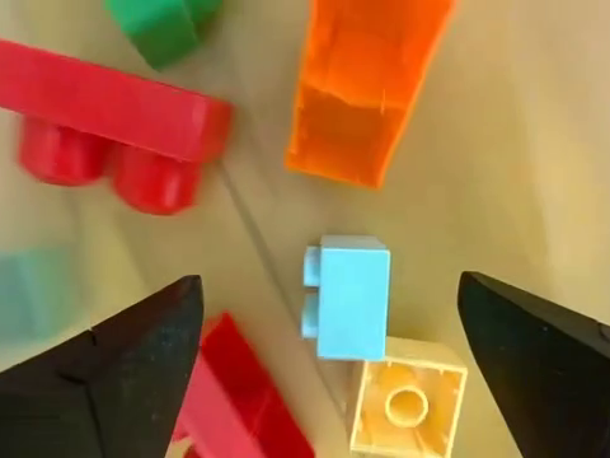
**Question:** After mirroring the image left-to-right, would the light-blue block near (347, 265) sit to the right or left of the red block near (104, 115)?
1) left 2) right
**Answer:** 1

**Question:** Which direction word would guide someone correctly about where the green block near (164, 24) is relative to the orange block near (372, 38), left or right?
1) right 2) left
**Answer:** 2

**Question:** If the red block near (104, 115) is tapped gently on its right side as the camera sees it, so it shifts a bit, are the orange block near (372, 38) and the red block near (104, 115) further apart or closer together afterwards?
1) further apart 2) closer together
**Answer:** 1

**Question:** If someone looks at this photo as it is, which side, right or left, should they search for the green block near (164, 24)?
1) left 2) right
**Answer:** 1

